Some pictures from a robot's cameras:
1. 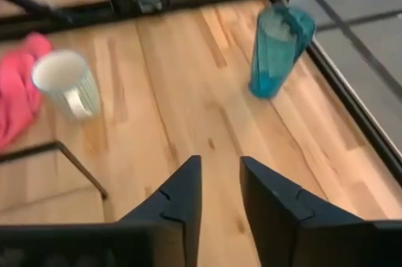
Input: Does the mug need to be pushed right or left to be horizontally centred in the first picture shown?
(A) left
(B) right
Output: B
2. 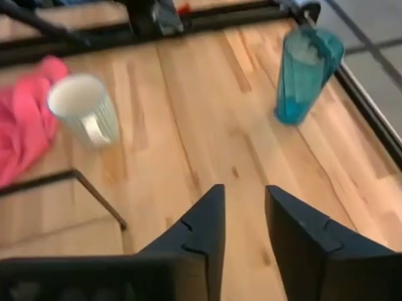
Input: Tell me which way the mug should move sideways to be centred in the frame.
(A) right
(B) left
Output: A
